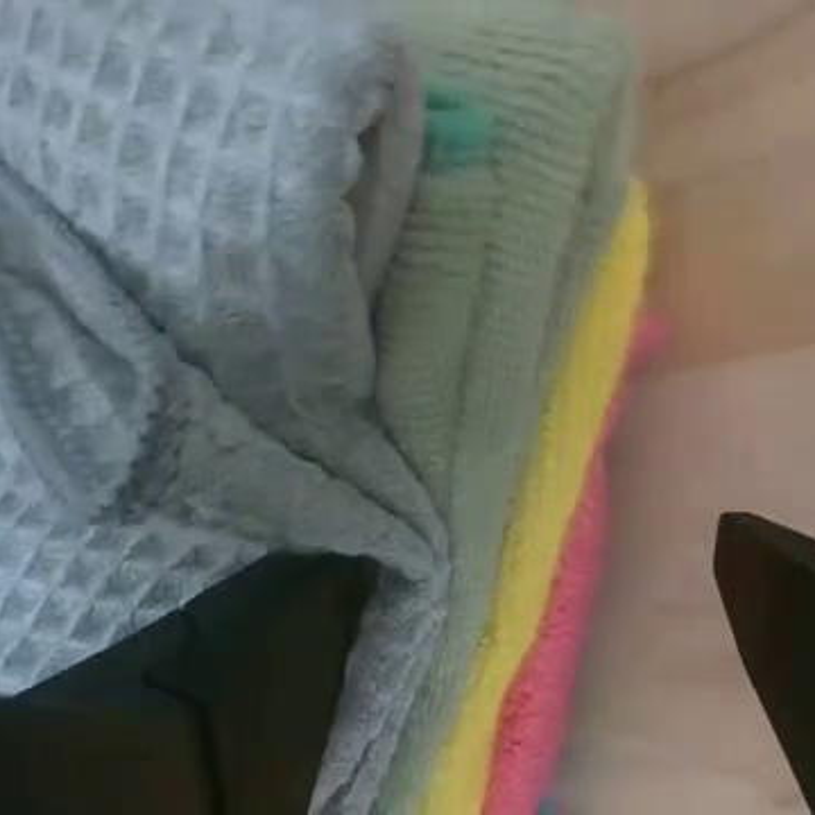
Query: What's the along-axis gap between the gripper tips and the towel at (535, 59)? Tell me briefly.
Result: 1.5 centimeters in the pointing direction.
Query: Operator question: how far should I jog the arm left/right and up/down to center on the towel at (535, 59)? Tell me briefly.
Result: 0.1 centimeters left and 6.6 centimeters up.
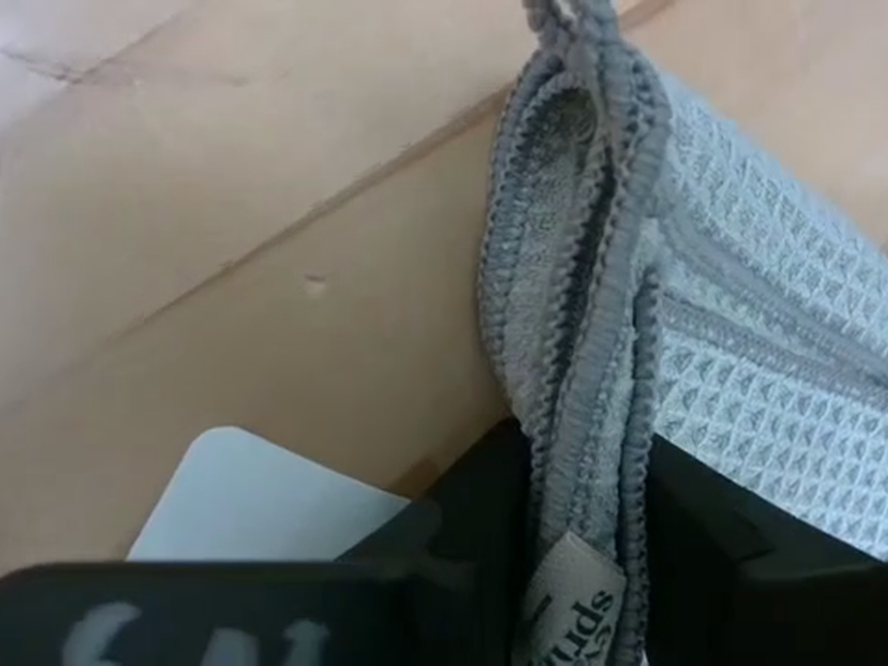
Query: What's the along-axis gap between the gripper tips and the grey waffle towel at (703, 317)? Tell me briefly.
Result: 1.1 centimeters in the pointing direction.
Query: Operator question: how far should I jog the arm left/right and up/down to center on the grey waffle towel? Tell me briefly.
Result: 2.7 centimeters right and 2.1 centimeters up.
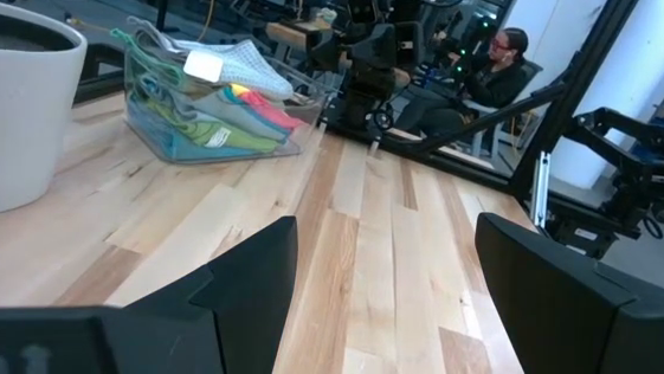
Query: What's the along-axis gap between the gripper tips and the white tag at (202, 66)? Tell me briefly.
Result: 32.4 centimeters in the pointing direction.
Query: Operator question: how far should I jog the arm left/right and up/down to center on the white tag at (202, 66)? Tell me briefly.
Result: 16.9 centimeters left and 1.5 centimeters up.
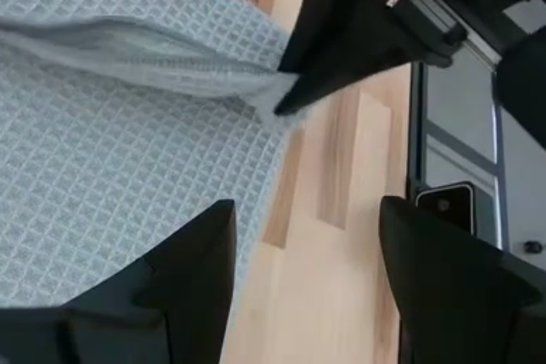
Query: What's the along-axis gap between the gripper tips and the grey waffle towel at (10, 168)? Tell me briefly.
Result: 8.3 centimeters in the pointing direction.
